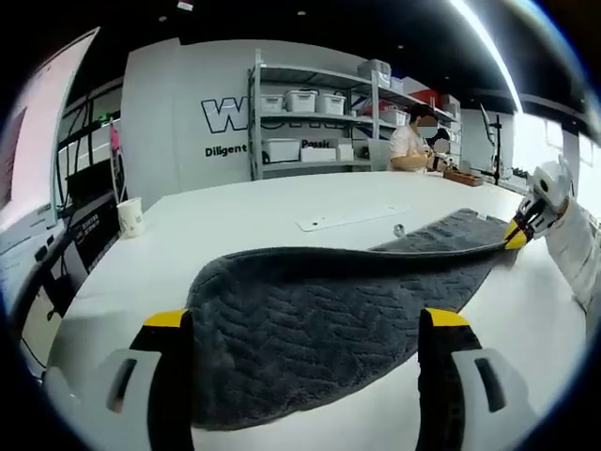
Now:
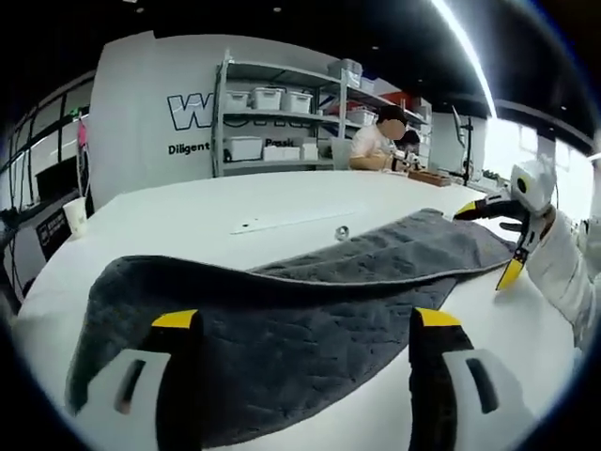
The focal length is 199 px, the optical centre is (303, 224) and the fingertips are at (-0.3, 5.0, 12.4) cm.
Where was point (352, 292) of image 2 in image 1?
[419, 274]
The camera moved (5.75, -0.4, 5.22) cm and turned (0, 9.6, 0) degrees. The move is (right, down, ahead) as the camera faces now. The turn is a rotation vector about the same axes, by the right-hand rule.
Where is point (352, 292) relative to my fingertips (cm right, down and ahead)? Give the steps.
Match in image 1: (419, 274)
Lens distortion: too large to triangulate
Depth ≈ 17.6 cm
Right of the camera ≈ 4.6 cm
Down from the camera ≈ 6.4 cm
From the fingertips = (right, down, depth) - fingertips = (4.6, 6.4, 17.6) - (-0.3, 5.0, 12.4) = (4.9, 1.4, 5.2) cm
Between the fingers? no
